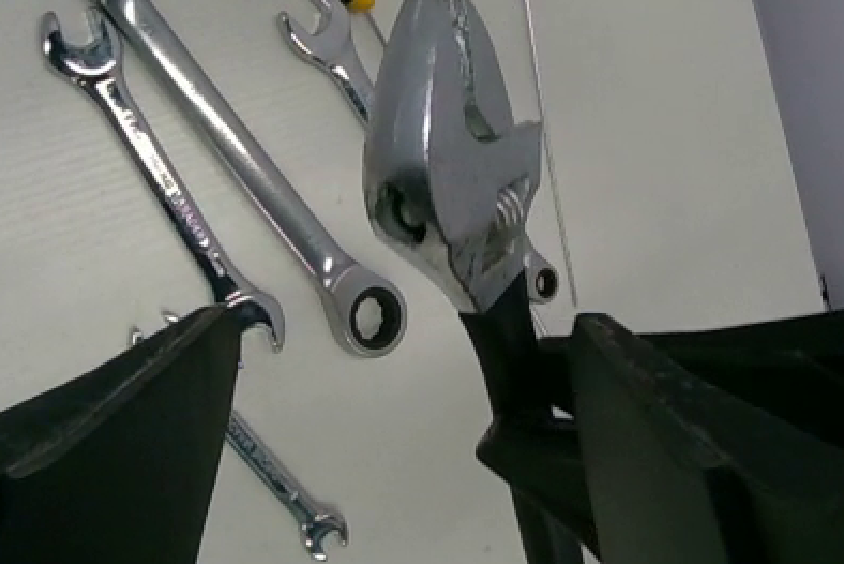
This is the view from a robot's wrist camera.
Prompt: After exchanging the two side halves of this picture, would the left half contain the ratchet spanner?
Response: no

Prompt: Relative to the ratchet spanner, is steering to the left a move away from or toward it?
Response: toward

